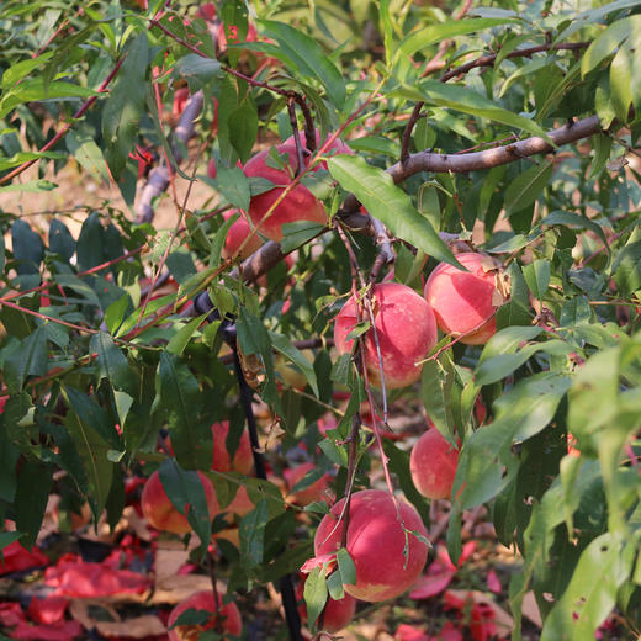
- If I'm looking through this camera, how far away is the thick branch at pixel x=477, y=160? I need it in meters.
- 0.916 m
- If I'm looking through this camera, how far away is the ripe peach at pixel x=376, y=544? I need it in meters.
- 0.949 m
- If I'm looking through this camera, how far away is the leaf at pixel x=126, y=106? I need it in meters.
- 0.795 m
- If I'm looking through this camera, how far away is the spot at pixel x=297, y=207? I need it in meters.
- 0.934 m
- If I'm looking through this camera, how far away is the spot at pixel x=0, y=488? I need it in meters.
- 0.950 m
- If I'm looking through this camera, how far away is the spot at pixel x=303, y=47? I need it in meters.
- 0.803 m
